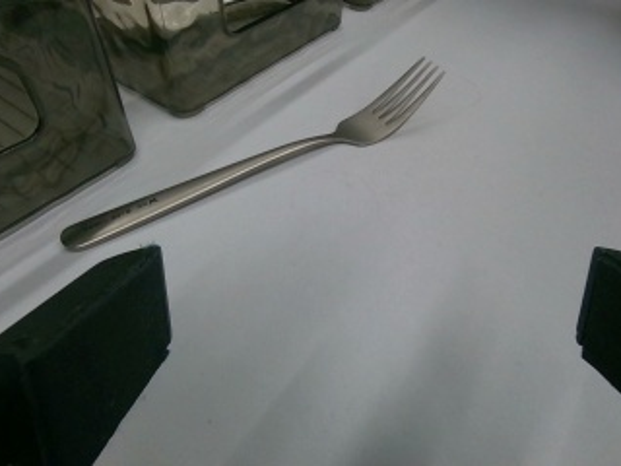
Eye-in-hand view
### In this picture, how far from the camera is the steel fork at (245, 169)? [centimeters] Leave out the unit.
19.4

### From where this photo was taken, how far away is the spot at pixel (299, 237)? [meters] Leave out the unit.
0.173

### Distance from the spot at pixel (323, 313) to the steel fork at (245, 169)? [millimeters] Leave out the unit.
80

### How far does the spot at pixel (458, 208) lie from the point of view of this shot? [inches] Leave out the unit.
7.4

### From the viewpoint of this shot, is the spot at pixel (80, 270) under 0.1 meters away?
No

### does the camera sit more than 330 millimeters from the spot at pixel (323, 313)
No

